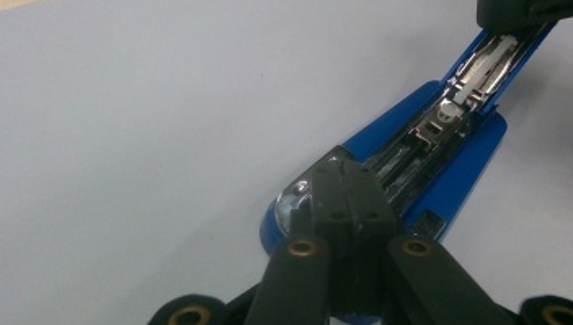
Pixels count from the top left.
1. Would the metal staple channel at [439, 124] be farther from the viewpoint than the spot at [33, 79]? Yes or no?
no
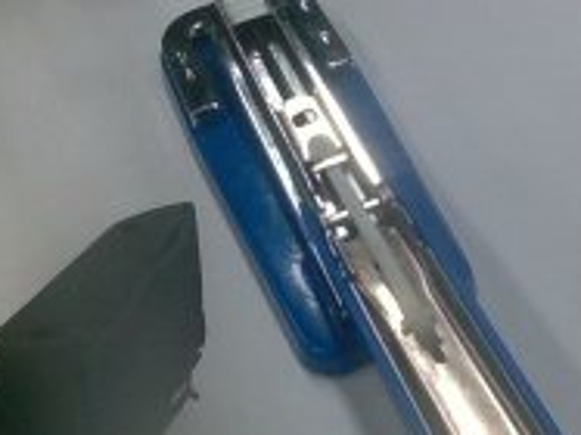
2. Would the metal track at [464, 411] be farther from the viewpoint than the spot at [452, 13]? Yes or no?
no
